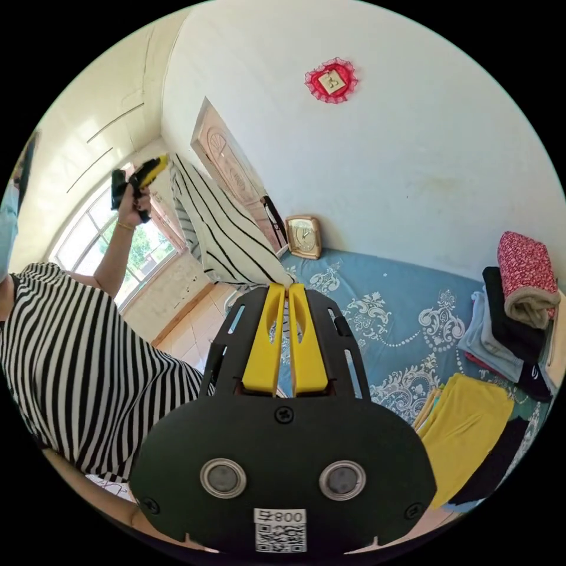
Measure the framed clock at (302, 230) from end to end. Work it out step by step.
Physical span: about 36.1 cm
Edges: (301, 215), (306, 258)
Span in pixels = sqrt((306 - 301)^2 + (258 - 215)^2) = 43 px
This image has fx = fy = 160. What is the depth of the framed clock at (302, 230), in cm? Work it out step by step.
Depth = focal length * physical span / span in pixels = 160 * 36.1 / 43 = 134.3 cm
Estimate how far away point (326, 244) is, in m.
1.305
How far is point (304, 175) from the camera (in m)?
0.925
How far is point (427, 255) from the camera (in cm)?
65.8
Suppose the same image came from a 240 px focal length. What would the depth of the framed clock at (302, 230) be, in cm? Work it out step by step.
Depth = focal length * physical span / span in pixels = 240 * 36.1 / 43 = 201.5 cm
